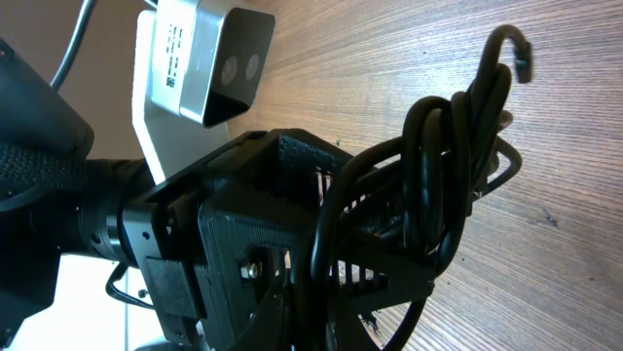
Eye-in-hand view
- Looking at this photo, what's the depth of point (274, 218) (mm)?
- 101 millimetres
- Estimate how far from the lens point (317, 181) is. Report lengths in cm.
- 16.3 centimetres
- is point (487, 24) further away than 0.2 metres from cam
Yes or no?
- Yes
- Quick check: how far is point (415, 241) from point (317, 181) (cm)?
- 6.9 centimetres
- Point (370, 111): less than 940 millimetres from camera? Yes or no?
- Yes
